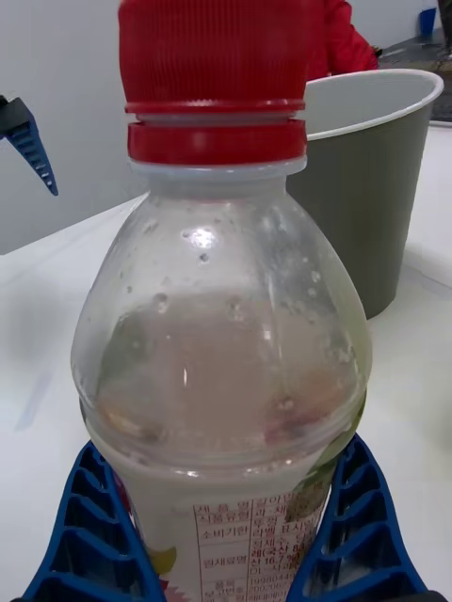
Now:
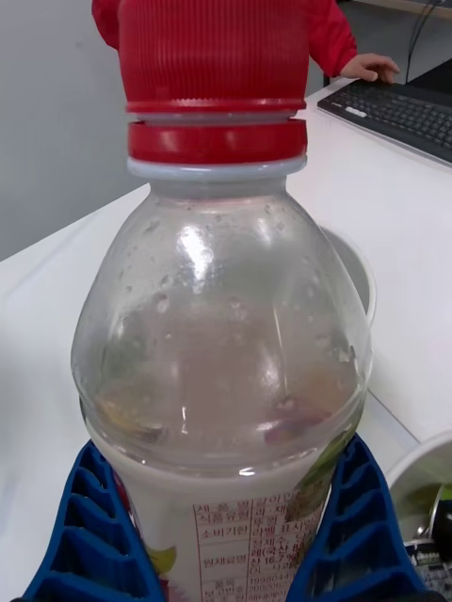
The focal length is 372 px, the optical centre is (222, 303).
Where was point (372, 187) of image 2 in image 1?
hidden
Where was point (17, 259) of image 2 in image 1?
[67, 230]
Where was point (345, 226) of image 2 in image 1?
hidden
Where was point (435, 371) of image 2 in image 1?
out of view
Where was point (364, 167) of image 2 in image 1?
hidden
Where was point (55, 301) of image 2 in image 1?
[101, 251]
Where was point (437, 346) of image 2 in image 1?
out of view
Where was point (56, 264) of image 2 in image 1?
[105, 228]
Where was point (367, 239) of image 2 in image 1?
hidden
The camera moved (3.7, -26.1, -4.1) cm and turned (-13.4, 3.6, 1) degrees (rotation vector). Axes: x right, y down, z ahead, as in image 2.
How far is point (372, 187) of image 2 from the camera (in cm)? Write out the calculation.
Match in image 1: hidden, so can't triangulate
Depth ≈ 72.2 cm
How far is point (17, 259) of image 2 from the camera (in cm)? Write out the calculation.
Match in image 1: (67, 230)
Lens distortion: small
Corrected for the turn = (67, 230) rotated by (13.4, -3.6, -1) degrees = (23, 133)
Disparity in y = 133 - 259 = -126 px
Pixels from centre = 133 - 303 = -170 px
Depth = (focal length × move down - pixels from centre × move ahead) / disparity = (372 × (-26.1) - (-170) × (-4.1)) / (-126) = (-9709.2 - 697) / (-126) = -10406.2 / (-126) = 82.6 cm
